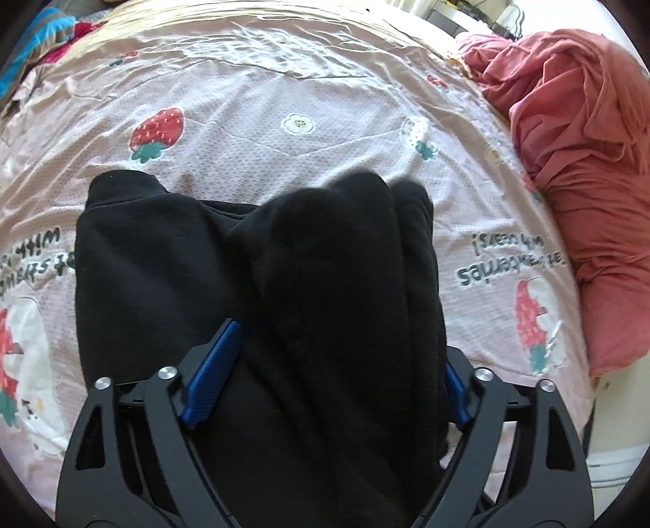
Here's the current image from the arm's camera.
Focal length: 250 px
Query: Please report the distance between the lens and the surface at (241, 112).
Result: The depth is 21.5 centimeters.
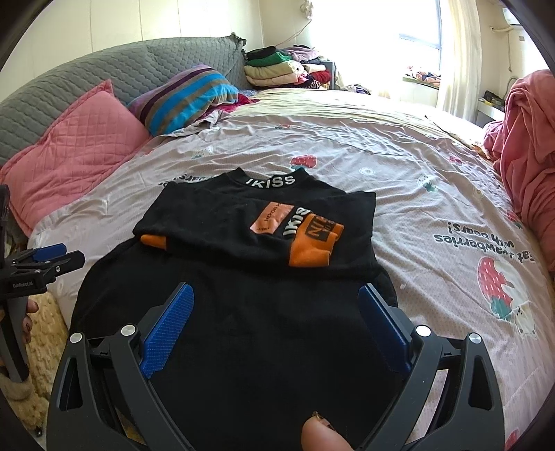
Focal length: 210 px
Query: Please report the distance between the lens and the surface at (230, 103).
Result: The depth is 100.1 centimeters.
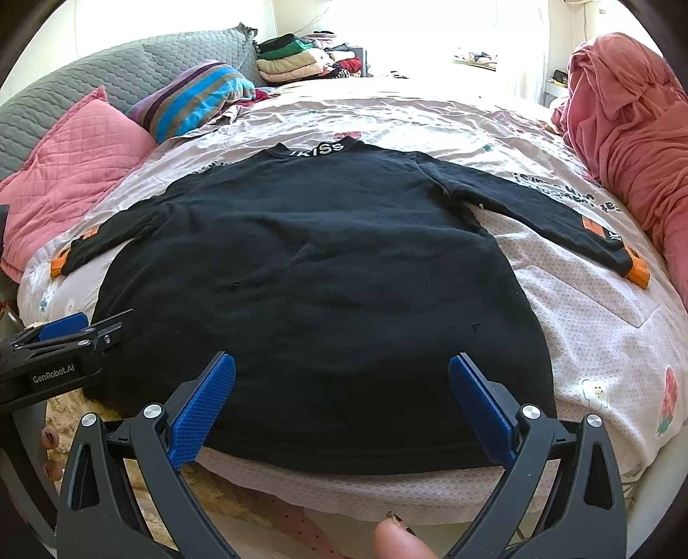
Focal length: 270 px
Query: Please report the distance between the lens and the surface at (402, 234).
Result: The depth is 23.6 centimeters.
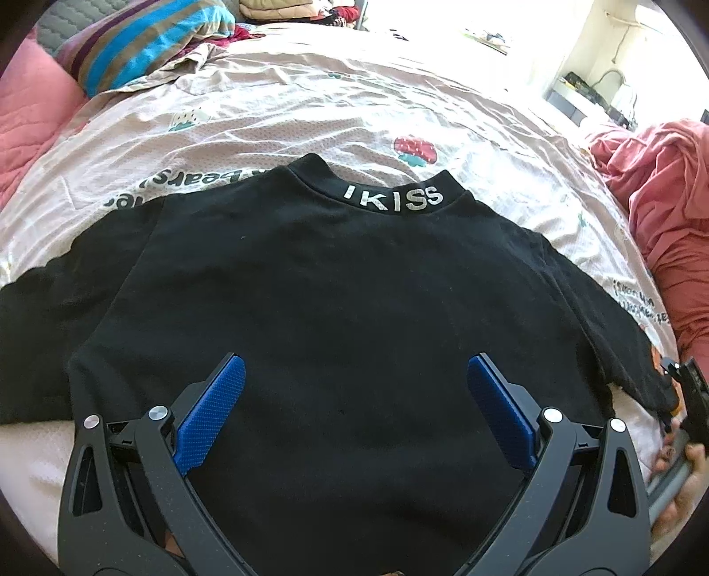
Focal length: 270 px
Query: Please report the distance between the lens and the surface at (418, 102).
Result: The depth is 39.1 centimeters.
